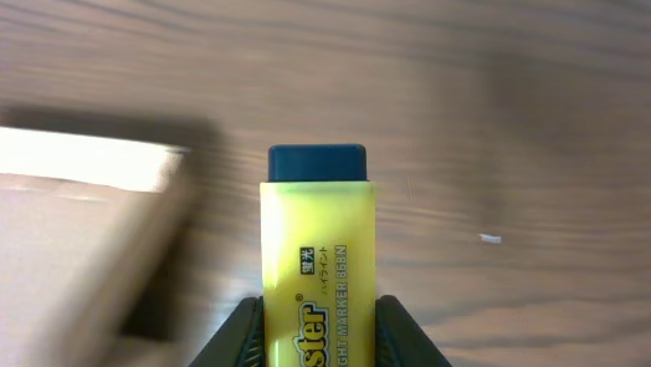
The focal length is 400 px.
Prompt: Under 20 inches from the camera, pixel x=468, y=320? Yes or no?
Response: yes

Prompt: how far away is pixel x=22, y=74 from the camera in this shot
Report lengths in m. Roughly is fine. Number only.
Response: 0.34

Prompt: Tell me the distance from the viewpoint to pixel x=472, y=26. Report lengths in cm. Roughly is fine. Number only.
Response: 28

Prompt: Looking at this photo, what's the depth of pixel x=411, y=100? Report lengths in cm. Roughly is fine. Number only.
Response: 28

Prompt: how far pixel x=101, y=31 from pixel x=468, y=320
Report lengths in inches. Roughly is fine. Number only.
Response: 14

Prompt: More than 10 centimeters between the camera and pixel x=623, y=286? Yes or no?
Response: yes

